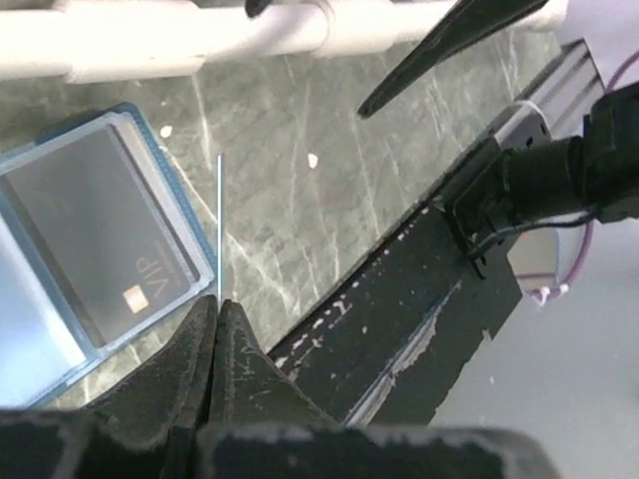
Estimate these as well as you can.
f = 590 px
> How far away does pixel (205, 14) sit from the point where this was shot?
Roughly 26.2 centimeters.
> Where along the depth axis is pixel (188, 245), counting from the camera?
It's 28.1 centimeters away.
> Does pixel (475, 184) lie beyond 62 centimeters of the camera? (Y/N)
N.
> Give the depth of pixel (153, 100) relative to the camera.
30.3 centimeters, roughly.
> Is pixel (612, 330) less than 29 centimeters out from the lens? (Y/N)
N.
